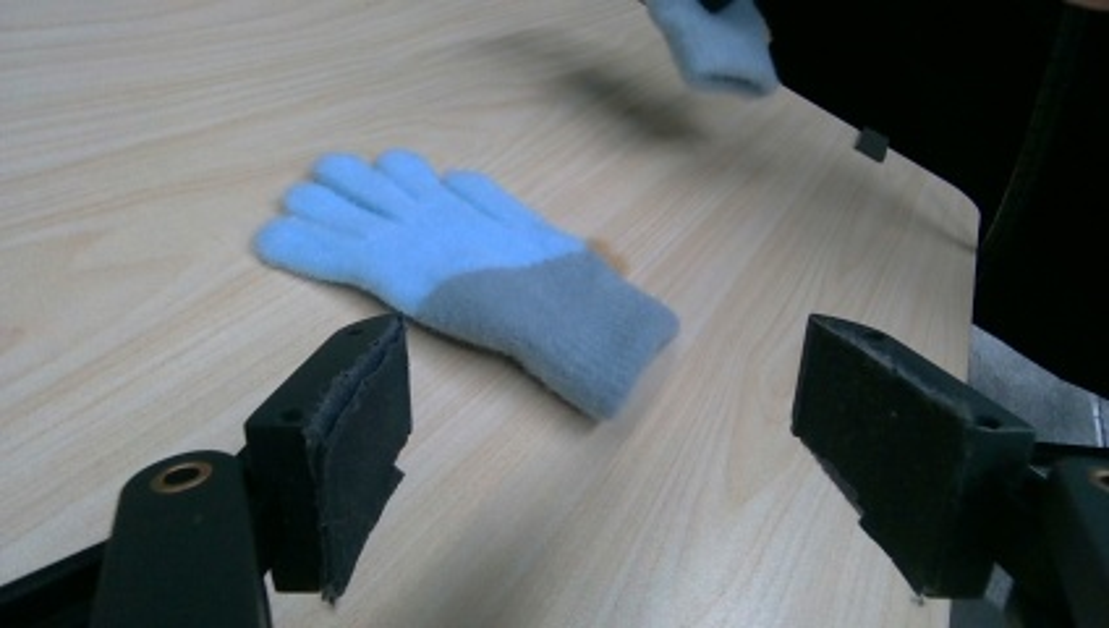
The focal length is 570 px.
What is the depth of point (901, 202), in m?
0.349
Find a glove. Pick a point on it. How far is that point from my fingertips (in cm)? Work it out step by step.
Where the fingertips would meet: pixel (606, 346), depth: about 11.2 cm
Glove: pixel (409, 234), depth: about 18.4 cm
Ahead = object depth - fingertip depth = 18.4 - 11.2 = 7.2 cm
Right of the fingertips: about -5.7 cm
Down from the fingertips: about -3.2 cm
Total distance = sqrt(ahead^2 + right^2 + down^2) = sqrt(7.2^2 + (-5.7)^2 + (-3.2)^2) = 9.7 cm
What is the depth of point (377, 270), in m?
0.169
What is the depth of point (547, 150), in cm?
26.4
